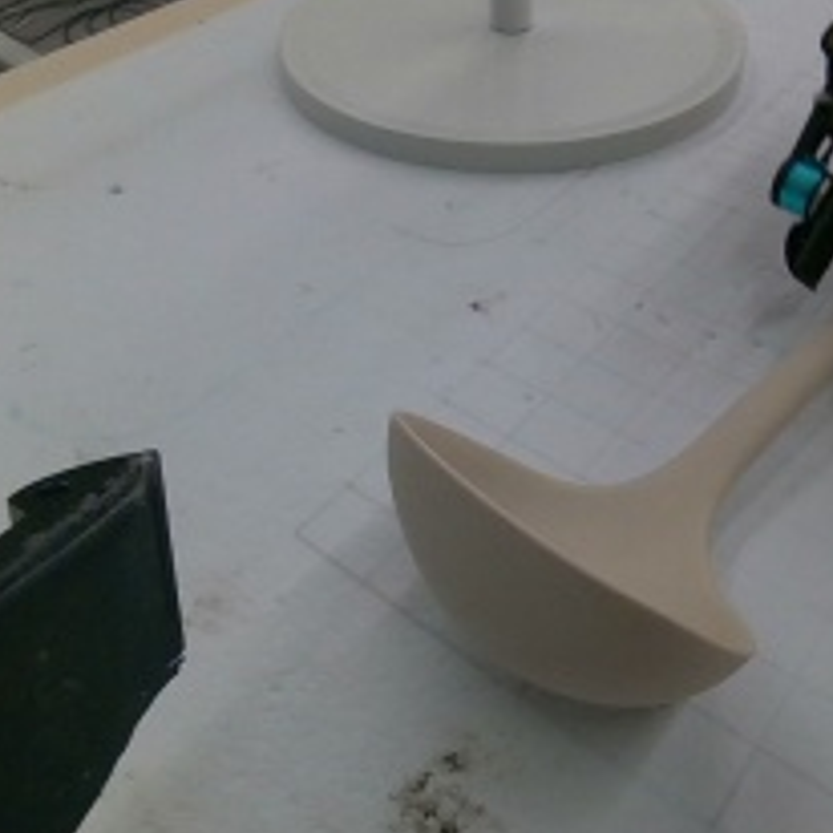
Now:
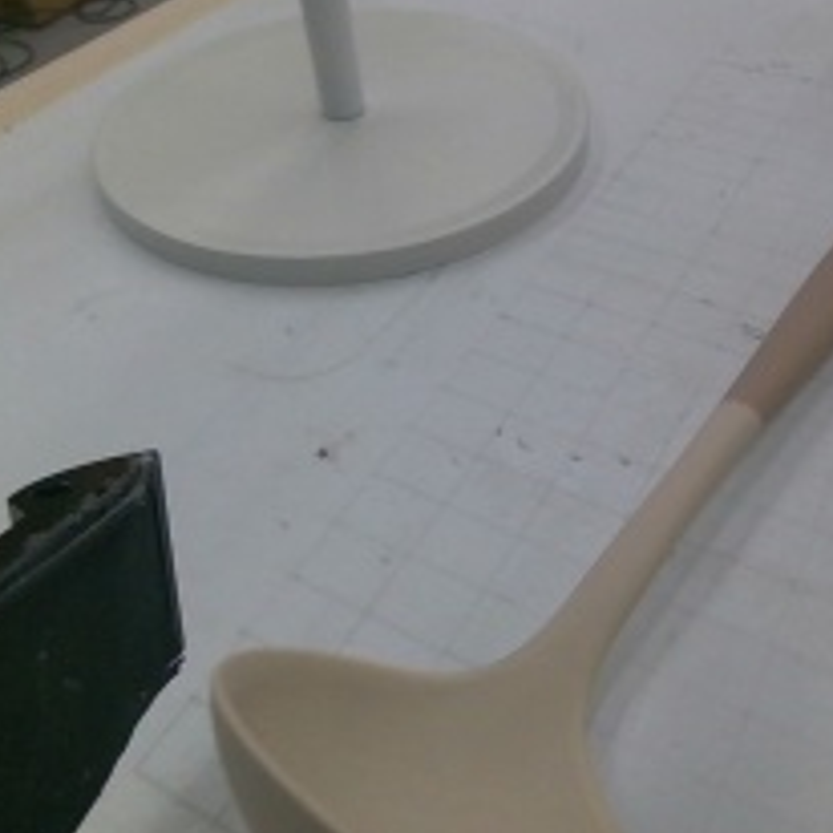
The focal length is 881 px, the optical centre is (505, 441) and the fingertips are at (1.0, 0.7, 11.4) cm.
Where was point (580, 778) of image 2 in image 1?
[699, 584]
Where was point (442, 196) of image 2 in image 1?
[601, 104]
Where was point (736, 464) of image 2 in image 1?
out of view
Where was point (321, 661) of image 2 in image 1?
[477, 449]
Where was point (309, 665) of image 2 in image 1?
[466, 448]
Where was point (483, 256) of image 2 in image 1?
[635, 161]
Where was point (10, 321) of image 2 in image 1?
[198, 175]
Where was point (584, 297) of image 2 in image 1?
[729, 204]
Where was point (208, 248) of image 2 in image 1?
[381, 127]
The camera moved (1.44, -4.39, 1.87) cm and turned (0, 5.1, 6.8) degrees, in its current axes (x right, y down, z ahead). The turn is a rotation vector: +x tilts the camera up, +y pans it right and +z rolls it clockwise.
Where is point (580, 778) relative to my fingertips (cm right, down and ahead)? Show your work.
In image 1: (699, 584)
Lens distortion: small
Corrected for the turn = (699, 584) rotated by (0, -5.1, -6.8) degrees = (634, 563)
Shift in y = 563 − 778 = -215 px
Pixels from centre = 563 − 441 = 122 px
Depth = (focal length × move down − pixels from centre × move ahead) ÷ shift = (881 × (-4.39) − 122 × 1.87) ÷ (-215) = (-3867.59 − 228.14) ÷ (-215) = -4095.73 ÷ (-215) = 19.0 cm
Right of the camera = (x − centre x) × depth ÷ focal length = (580 − 505) × 19.0 ÷ 881 = 1.6 cm
Down from the camera = (y − centre y) × depth ÷ focal length = (778 − 441) × 19.0 ÷ 881 = 7.3 cm
Offset = (right, down, depth) − fingertips = (1.6, 7.3, 19.0) − (1.0, 0.7, 11.4) = (0.6, 6.6, 7.6) cm
Is that point where the fingertips would close? no
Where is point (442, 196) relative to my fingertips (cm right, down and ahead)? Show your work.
In image 1: (601, 104)
Lens distortion: small
Corrected for the turn = (601, 104) rotated by (0, -5.1, -6.8) degrees = (482, 101)
Shift in y = 101 − 196 = -95 px
Pixels from centre = 101 − 441 = -340 px
Depth = (focal length × move down − pixels from centre × move ahead) ÷ shift = (881 × (-4.39) − (-340) × 1.87) ÷ (-95) = (-3867.59 − (-635.8)) ÷ (-95) = -3231.79 ÷ (-95) = 34.0 cm
Right of the camera = (x − centre x) × depth ÷ focal length = (442 − 505) × 34.0 ÷ 881 = -2.4 cm
Down from the camera = (y − centre y) × depth ÷ focal length = (196 − 441) × 34.0 ÷ 881 = -9.5 cm
Offset = (right, down, depth) − fingertips = (-2.4, -9.5, 34.0) − (1.0, 0.7, 11.4) = (-3.4, -10.2, 22.6) cm
Is that point where the fingertips would close? no
